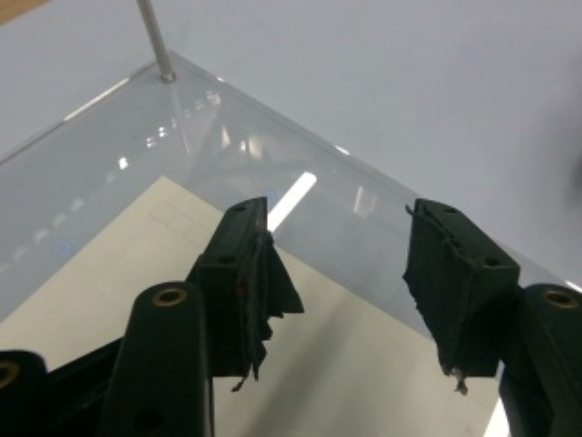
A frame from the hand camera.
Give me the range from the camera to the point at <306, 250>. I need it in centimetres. About 17.0 cm.
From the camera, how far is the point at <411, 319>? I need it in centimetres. About 15.4 cm.
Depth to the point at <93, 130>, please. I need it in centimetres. About 20.8 cm.
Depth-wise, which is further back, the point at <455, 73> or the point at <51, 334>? The point at <455, 73>.
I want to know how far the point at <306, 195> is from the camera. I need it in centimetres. About 18.6 cm.
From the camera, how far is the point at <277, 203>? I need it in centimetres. About 18.4 cm.
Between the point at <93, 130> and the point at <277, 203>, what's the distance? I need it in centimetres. About 10.7 cm.
